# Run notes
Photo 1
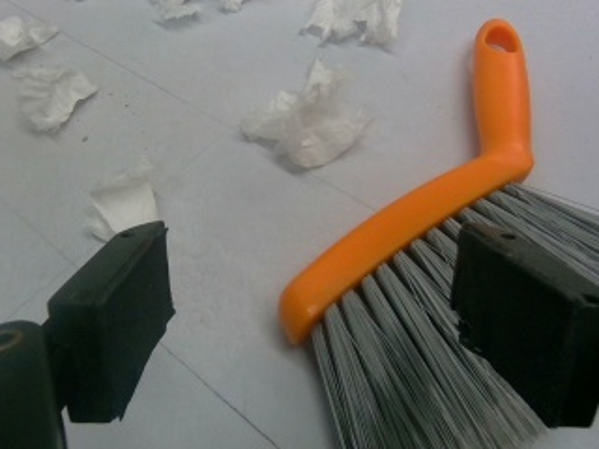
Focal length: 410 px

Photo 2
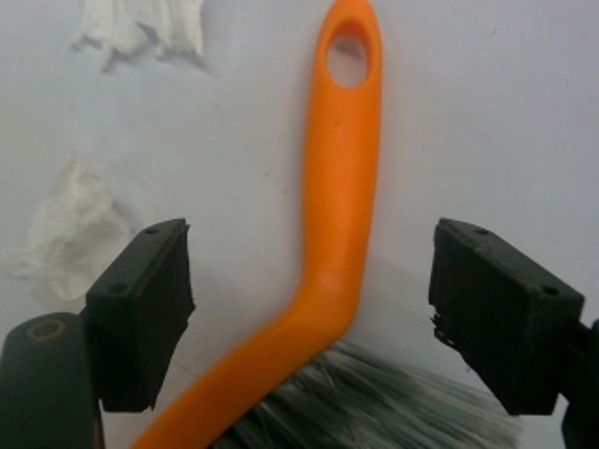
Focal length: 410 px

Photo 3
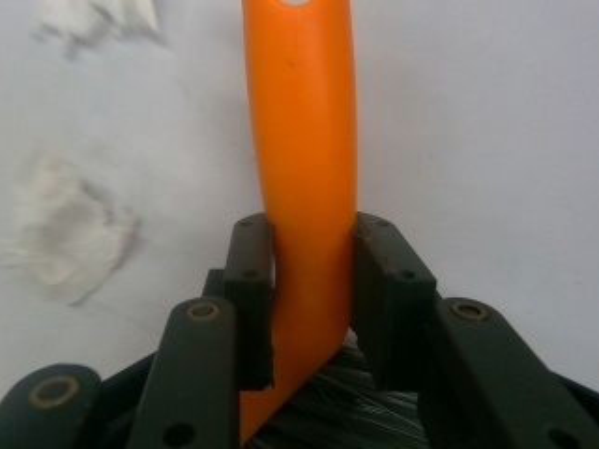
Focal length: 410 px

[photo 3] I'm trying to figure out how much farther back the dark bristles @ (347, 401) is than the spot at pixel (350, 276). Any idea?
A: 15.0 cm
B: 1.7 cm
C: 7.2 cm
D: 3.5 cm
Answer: D
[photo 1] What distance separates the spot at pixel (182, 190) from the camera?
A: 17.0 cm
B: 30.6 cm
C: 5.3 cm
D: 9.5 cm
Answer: A
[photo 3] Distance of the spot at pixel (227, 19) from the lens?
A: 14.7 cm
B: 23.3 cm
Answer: A
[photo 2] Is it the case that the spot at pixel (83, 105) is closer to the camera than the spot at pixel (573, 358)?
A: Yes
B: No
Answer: B
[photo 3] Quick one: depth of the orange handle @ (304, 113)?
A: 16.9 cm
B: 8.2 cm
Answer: B
